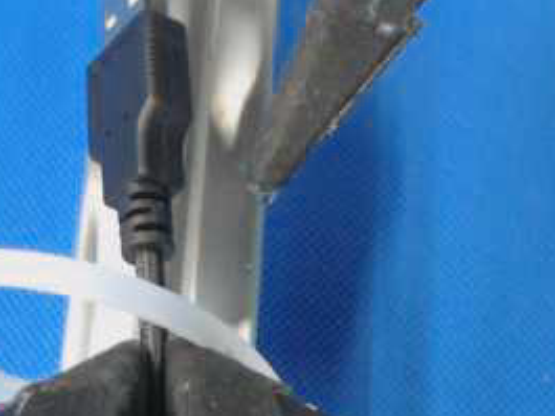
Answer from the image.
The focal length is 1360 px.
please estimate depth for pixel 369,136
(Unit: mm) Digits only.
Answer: 264
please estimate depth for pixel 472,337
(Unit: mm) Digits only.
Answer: 245
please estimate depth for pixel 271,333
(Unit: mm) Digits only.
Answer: 242
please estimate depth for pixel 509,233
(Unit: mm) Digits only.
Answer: 257
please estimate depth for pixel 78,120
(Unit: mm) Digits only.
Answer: 260
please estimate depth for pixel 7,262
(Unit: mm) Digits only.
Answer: 163
